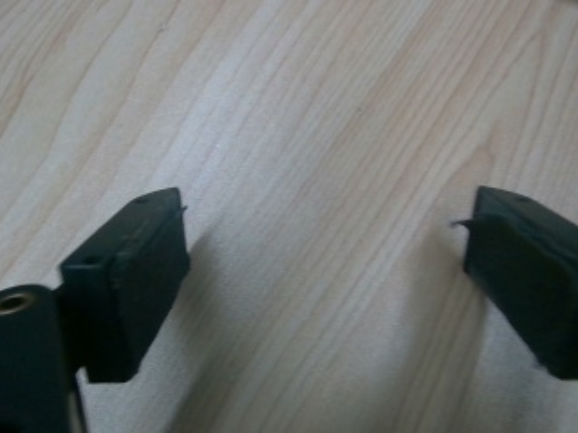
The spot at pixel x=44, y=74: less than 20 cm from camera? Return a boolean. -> true
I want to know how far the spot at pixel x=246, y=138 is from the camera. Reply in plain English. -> Roughly 11.8 cm.
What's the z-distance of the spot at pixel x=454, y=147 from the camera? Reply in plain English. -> 11.5 cm, roughly.
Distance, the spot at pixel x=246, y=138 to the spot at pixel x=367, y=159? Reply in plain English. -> Estimated: 3.7 cm.
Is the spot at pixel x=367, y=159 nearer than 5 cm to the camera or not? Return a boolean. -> false
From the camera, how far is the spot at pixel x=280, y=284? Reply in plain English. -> Roughly 10.2 cm from the viewpoint.
